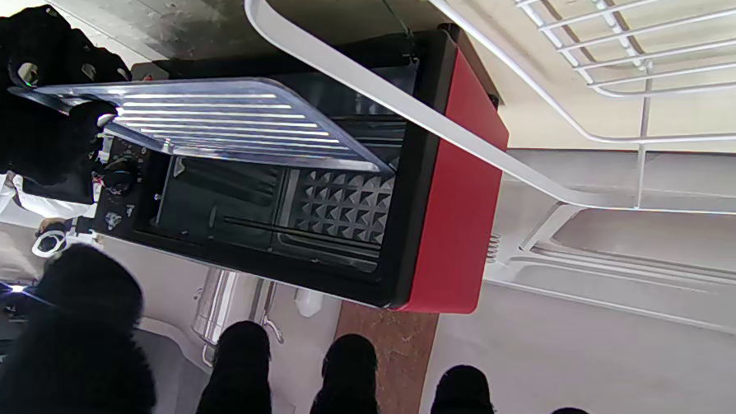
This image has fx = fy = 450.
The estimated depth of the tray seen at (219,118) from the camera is 270 millimeters.
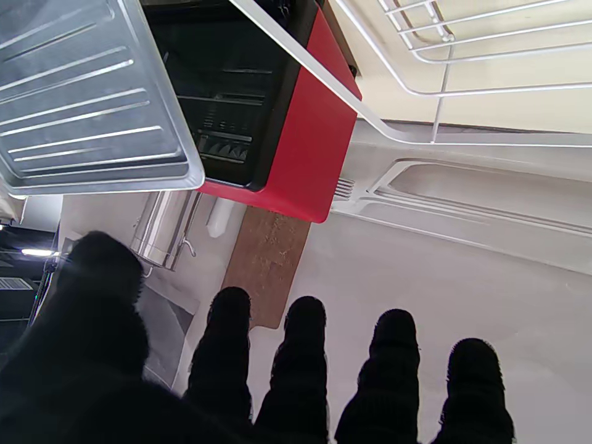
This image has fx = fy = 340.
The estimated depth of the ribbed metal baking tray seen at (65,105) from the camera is 253 millimeters.
